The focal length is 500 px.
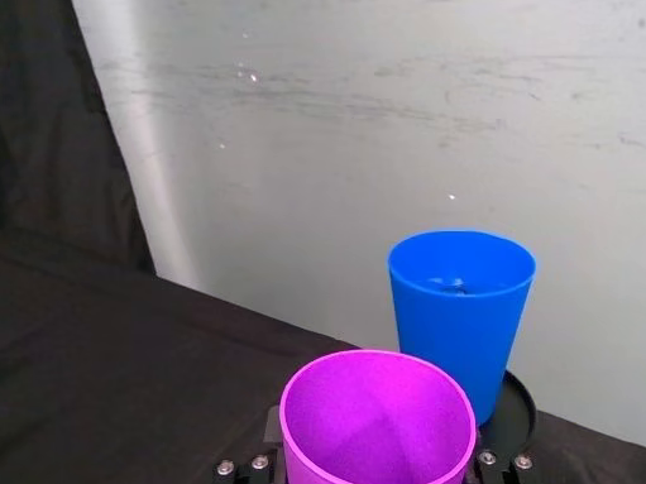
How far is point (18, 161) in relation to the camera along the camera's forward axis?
79.3cm

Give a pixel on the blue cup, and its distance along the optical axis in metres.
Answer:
(460, 305), 0.189 metres

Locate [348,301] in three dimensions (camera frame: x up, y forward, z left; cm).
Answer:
(-10.0, 83.3, -4.2)

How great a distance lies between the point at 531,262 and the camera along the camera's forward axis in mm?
211

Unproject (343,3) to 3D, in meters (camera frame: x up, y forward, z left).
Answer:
(0.299, 0.632, -0.025)

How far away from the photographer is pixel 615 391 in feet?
2.055

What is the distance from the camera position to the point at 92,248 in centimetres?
88.5

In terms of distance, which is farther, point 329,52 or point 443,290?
point 329,52

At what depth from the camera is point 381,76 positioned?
641mm

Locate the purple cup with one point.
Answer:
[374, 445]

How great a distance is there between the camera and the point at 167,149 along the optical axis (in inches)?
36.68

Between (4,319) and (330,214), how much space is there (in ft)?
1.470

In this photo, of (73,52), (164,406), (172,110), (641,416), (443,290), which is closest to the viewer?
(443,290)

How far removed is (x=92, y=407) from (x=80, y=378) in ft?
0.145

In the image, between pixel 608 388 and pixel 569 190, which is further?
pixel 608 388

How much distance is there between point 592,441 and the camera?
1.098 feet

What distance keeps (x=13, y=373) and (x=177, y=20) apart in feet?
1.924

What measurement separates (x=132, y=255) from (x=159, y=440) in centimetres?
62.4

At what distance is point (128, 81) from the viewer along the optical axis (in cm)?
91.2
